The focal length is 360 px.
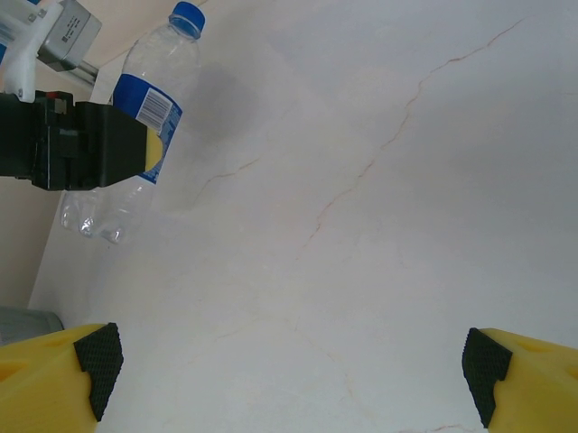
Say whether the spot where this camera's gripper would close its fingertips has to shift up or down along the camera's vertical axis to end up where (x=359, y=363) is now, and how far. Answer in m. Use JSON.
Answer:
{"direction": "down", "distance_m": 0.066}

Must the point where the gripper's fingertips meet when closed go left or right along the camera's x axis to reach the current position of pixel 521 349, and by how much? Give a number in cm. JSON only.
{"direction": "right", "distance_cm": 5.0}

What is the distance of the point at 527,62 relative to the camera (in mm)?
228

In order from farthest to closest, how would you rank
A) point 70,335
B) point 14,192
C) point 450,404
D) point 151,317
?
point 14,192 > point 151,317 > point 450,404 > point 70,335

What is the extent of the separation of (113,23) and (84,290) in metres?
0.462

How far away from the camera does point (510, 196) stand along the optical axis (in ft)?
0.696

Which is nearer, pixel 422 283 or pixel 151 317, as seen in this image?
pixel 422 283

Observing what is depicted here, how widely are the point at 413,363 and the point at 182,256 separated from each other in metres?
0.253

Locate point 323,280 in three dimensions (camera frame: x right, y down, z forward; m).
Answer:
(0.028, 0.049, 0.272)

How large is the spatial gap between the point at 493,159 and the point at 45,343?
0.244 meters

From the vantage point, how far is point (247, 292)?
0.312 meters

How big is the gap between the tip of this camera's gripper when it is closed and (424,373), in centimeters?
15.7

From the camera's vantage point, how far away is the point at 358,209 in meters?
0.271

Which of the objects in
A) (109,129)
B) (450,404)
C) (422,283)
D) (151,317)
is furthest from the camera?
(151,317)

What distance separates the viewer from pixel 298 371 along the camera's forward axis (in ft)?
0.861

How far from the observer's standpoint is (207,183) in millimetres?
390

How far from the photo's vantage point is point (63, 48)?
24.3 cm

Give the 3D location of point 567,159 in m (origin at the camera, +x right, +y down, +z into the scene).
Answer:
(0.160, -0.033, 0.201)

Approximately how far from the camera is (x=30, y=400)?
0.064 metres

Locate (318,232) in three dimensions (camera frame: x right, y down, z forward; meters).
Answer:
(0.025, 0.013, 0.287)

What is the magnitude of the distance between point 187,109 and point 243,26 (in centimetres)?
12.4

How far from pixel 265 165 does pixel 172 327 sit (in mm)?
188

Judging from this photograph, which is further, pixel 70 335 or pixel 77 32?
pixel 77 32

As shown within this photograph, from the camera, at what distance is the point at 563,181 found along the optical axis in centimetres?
19.9

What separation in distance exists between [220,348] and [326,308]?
0.111 meters

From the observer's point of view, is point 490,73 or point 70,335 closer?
point 70,335

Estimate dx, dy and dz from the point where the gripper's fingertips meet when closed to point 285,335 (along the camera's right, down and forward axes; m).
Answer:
(-0.002, 0.059, 0.184)
